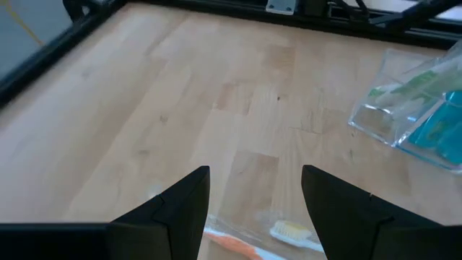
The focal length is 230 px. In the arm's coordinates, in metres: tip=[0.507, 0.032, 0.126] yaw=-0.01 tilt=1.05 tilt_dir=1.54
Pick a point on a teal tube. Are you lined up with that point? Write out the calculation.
Teal tube: at (440, 130)
Spot straight below the gripper: (239, 246)
Gap right in the image ≈ 0.211 m
Gap up in the image ≈ 0.103 m
Image right, in the arm's axes = (cos(yaw), sin(yaw)) = (cos(-0.01), sin(-0.01)) = (1.000, -0.010)
Image up, in the arm's axes = (-sin(yaw), cos(yaw)) = (0.010, 1.000)
Move = gap right × image right + gap up × image up = 0.211 × (1.000, -0.010) + 0.103 × (0.010, 1.000) = (0.212, 0.101) m
New position = tip + move = (0.507, 0.032) + (0.212, 0.101) = (0.719, 0.133) m
Distance to move = √(0.212² + 0.101²) = 0.235 m
Lined up (within 0.02 m)? 0.235 ≥ 0.02, so no
